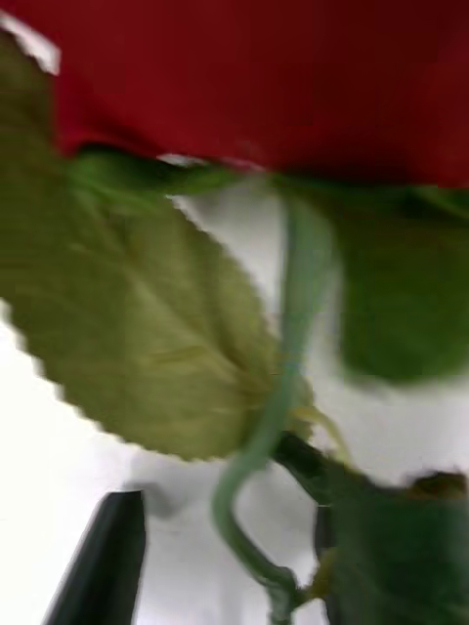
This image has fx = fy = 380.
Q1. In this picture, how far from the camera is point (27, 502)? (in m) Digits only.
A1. 0.111

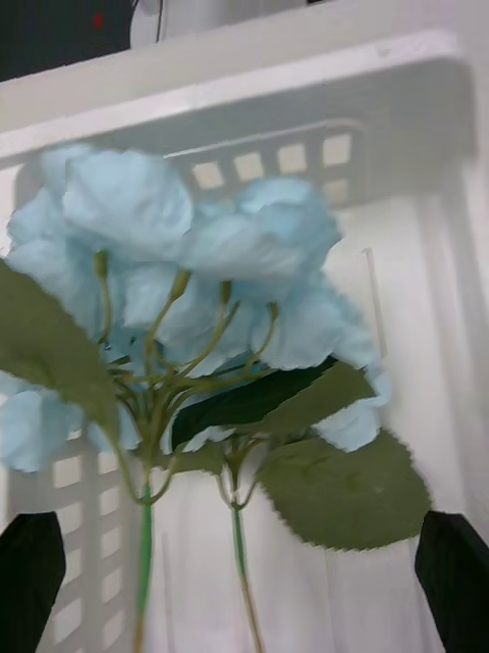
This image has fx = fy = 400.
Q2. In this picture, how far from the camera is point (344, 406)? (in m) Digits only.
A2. 0.206

